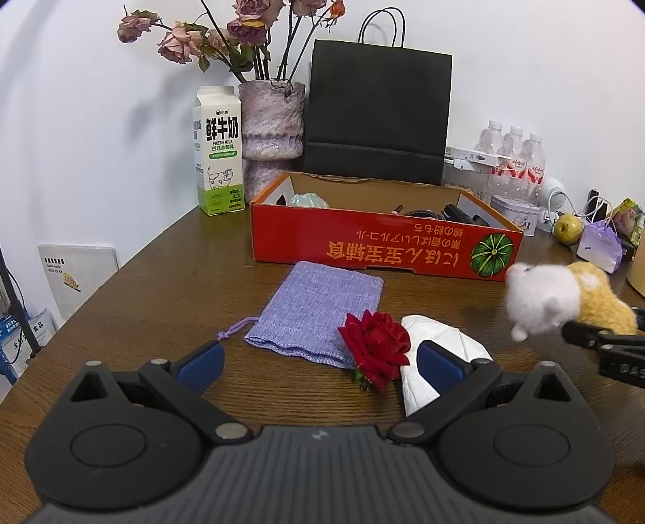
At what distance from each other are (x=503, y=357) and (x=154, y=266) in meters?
0.395

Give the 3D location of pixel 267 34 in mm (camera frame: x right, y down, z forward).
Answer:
(-87, -366, 379)

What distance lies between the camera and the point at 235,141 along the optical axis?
0.486 m

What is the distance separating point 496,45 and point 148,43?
82.9 cm

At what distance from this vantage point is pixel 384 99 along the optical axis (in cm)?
47.3

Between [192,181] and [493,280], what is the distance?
65.3 centimetres

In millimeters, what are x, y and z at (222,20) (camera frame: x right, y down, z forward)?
(-222, -542, 488)

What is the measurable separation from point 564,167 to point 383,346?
2.608 feet

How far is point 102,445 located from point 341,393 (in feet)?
0.551

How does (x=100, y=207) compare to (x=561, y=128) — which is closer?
(x=561, y=128)

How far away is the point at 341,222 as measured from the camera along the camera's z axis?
0.325 metres

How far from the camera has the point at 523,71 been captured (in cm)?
50.0

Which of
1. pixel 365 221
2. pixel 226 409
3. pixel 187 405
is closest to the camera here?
pixel 187 405

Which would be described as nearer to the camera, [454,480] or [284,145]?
[454,480]

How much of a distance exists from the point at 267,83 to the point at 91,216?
2.166 feet

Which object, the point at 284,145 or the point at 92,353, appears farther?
the point at 284,145

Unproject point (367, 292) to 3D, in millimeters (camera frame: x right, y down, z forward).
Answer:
(45, 31, 299)

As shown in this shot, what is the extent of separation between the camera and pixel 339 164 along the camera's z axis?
52.8 centimetres

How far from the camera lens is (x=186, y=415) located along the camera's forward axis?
0.063 m

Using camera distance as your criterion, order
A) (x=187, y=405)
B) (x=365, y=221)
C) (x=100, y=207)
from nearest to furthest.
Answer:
(x=187, y=405), (x=365, y=221), (x=100, y=207)

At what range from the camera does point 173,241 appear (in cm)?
40.7

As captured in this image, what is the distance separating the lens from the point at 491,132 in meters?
0.560

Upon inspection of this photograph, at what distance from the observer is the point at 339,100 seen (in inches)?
18.94
